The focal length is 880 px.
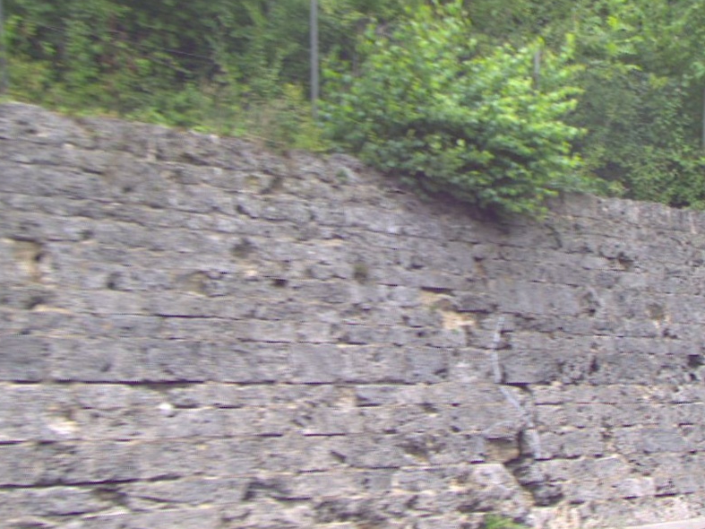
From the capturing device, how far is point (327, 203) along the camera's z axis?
23.9 ft

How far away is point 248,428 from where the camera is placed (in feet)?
20.8

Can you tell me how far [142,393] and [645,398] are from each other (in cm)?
498

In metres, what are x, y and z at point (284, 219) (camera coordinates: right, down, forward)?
(-0.54, -0.34, 7.09)

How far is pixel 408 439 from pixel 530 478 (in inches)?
49.5

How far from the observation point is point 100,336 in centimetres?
602

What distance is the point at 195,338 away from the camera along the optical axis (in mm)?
6347

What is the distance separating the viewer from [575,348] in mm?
8268

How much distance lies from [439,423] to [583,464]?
5.23 feet

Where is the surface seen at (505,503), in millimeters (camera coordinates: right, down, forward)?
(1282, 1920, 7250)

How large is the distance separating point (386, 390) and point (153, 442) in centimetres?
195

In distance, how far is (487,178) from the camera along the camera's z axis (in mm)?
8102

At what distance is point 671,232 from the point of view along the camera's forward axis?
31.0 feet

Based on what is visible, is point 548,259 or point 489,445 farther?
point 548,259

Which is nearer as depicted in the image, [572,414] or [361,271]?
[361,271]

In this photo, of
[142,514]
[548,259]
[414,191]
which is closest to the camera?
[142,514]

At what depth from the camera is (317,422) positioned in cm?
664

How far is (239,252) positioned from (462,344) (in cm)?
208

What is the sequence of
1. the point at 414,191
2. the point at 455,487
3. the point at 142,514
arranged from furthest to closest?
the point at 414,191, the point at 455,487, the point at 142,514

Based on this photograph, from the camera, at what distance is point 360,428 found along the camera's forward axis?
22.3ft

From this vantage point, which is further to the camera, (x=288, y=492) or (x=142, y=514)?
(x=288, y=492)

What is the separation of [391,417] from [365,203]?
5.71 ft

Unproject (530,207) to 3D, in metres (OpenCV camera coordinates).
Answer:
(1.67, -0.51, 8.40)
